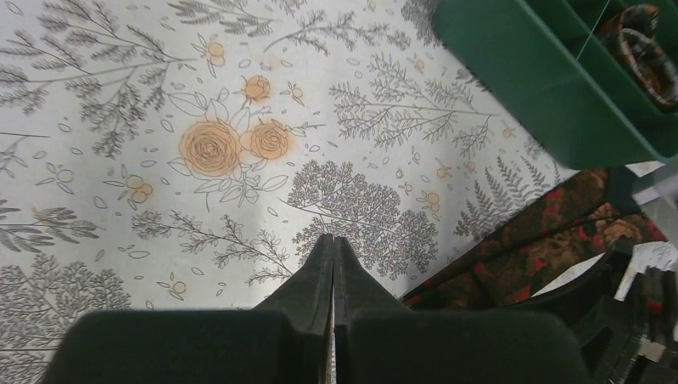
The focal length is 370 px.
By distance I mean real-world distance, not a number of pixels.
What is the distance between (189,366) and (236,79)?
25.5 centimetres

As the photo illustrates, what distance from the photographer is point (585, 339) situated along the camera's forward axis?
16.3cm

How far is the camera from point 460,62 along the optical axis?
0.34 meters

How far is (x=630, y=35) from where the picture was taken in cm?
32.6

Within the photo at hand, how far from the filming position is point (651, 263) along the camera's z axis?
394 mm

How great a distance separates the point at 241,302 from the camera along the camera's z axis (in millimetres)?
241

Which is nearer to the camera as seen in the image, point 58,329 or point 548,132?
point 58,329

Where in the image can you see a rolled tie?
[646,53]

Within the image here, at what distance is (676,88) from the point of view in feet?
1.08

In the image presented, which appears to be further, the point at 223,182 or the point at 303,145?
the point at 303,145

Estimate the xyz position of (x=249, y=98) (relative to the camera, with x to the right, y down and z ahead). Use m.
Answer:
(-0.064, -0.066, 0.261)

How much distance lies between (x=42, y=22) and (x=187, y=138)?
0.11 meters

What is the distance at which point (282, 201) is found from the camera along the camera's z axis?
10.22 inches

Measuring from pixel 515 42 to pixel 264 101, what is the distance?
7.78 inches

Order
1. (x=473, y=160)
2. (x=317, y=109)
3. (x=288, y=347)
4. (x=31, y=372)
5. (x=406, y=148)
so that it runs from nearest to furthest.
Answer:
(x=288, y=347) < (x=31, y=372) < (x=317, y=109) < (x=406, y=148) < (x=473, y=160)

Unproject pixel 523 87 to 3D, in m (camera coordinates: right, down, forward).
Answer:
(0.159, -0.089, 0.311)

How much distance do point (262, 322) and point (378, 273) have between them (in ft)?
0.83

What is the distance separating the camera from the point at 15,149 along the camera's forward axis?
20.9 centimetres
